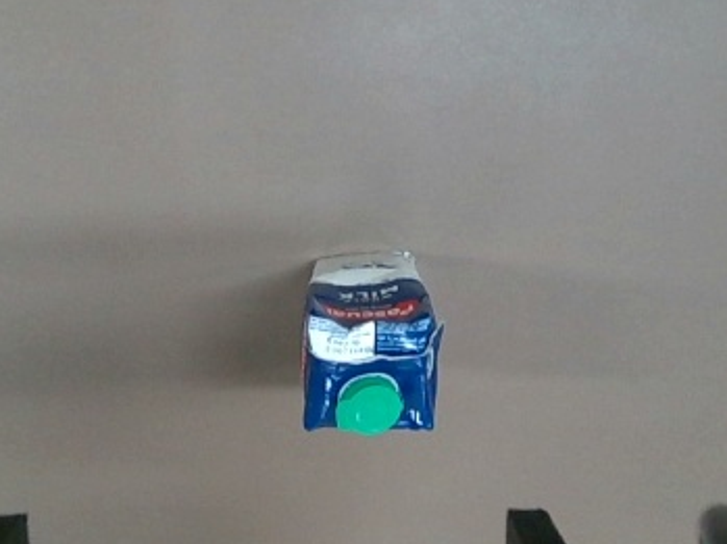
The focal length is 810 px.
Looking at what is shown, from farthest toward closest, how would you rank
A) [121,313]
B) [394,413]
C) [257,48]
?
[121,313]
[257,48]
[394,413]

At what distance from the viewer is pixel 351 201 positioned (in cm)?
60.1

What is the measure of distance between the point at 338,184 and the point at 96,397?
0.25 meters

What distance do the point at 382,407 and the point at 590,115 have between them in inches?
11.39

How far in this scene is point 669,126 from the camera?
1.944 feet

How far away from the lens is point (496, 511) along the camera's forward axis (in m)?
0.65

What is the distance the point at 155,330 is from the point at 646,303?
1.231ft

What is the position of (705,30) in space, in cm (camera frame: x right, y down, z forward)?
(24.4, -17.3, 57.9)

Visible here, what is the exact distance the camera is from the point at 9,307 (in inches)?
24.23

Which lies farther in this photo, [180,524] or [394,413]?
[180,524]

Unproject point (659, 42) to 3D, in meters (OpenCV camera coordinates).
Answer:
(0.212, -0.165, 0.580)

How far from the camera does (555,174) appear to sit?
599mm

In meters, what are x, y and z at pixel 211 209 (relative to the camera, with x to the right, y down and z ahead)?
(-0.115, -0.047, 0.602)

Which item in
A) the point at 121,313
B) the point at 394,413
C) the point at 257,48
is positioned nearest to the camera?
the point at 394,413

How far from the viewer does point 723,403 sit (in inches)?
25.07

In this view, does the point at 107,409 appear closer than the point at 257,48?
No

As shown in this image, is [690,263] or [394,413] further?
[690,263]

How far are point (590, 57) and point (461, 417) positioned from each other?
0.942 ft

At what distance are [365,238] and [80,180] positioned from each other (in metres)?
0.22

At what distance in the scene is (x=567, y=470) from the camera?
2.123ft

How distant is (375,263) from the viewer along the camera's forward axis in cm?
56.7

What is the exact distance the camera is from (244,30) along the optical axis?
57.5 cm

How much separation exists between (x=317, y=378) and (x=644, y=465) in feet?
1.11
